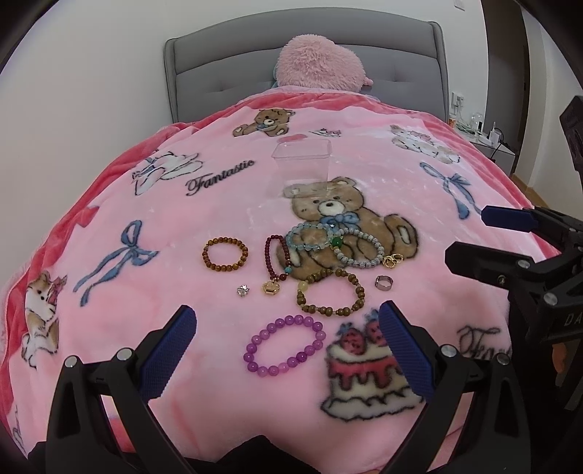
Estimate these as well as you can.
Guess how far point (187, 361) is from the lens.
18.3 cm
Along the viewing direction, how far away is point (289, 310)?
22.2 cm
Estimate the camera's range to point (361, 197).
34.8 cm
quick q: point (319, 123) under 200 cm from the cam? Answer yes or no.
yes
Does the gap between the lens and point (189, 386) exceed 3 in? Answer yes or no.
yes
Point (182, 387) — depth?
16.4 cm
